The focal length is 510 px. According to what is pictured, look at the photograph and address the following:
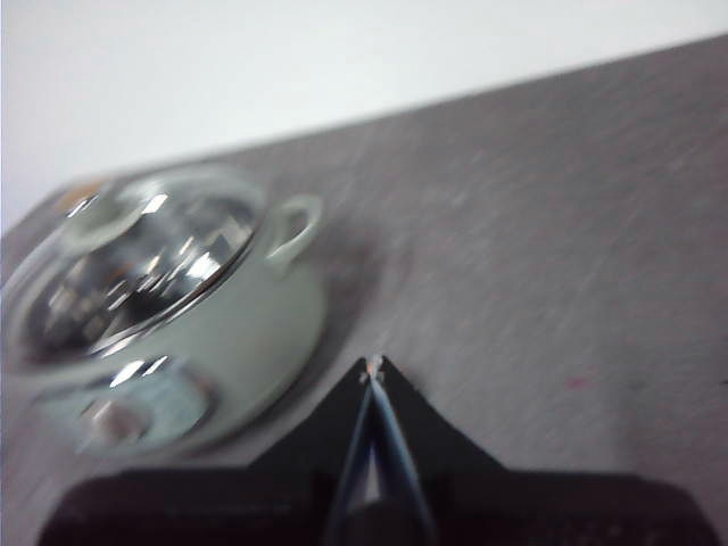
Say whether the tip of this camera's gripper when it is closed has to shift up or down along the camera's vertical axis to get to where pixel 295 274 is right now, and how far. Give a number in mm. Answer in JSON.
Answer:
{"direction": "up", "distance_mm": 23}

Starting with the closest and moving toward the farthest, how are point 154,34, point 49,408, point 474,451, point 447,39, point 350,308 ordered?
point 474,451, point 49,408, point 350,308, point 447,39, point 154,34

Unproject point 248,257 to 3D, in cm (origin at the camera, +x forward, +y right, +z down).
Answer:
(35.7, -8.7, -0.9)

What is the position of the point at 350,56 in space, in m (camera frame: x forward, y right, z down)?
(0.762, -0.033, -0.319)

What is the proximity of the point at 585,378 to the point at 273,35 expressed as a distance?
2.152ft

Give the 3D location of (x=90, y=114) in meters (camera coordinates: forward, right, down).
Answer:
(0.910, -0.499, -0.277)

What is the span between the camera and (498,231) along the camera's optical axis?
1.631 ft

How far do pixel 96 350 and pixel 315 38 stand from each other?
1.929 feet

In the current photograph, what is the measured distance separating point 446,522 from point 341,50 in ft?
2.574

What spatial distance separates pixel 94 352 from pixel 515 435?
0.900 ft

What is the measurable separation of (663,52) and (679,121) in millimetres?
179

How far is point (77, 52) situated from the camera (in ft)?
2.727

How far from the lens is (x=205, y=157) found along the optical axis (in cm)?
90.3

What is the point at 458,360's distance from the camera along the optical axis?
399mm

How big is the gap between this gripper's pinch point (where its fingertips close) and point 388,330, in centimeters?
31.5

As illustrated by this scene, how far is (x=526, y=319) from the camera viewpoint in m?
0.407

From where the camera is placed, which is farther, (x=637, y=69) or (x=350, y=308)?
(x=637, y=69)

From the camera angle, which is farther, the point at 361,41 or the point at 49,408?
the point at 361,41

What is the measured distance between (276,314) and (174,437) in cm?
10.9

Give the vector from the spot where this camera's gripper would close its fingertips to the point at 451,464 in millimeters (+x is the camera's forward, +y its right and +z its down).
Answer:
(-54, 12, 4)

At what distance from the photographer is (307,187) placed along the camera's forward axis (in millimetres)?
693

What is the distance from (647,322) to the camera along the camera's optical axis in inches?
14.56

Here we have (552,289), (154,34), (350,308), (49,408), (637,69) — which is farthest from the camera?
(154,34)

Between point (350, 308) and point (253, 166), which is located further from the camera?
point (253, 166)

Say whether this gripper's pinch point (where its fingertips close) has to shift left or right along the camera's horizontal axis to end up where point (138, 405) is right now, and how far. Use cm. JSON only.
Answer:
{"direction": "left", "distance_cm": 15.2}

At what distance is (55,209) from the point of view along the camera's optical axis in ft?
3.088

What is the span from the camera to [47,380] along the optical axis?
1.083ft
